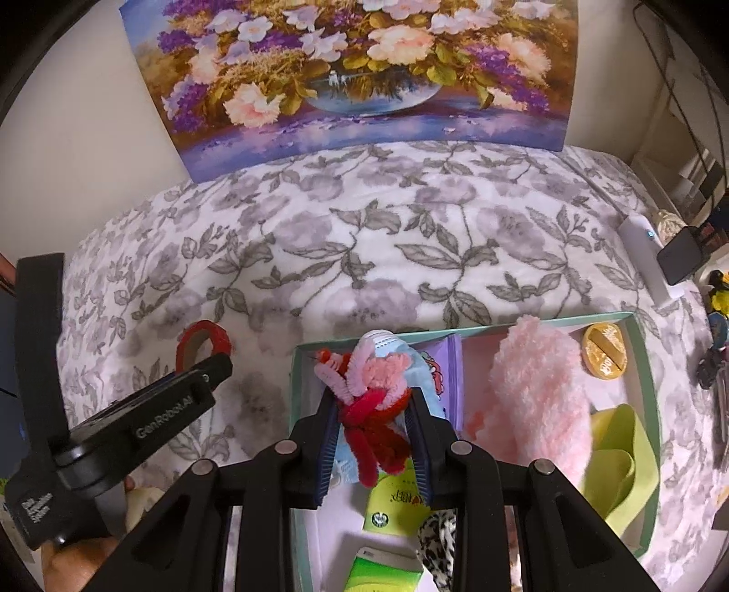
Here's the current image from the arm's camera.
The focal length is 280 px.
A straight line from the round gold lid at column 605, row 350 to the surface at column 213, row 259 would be 15.9 in long.
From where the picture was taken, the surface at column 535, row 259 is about 9.2 in away.
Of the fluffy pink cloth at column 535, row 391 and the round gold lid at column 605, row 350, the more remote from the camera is the round gold lid.
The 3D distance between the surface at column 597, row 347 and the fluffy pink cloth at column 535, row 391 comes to 4.3 in.
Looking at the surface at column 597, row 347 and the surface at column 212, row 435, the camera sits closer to the surface at column 597, row 347.
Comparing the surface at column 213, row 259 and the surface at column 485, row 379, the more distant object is the surface at column 213, row 259.
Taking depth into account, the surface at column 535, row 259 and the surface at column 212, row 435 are 13.5 in apart.
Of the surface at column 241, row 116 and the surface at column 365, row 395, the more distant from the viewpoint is the surface at column 241, row 116.
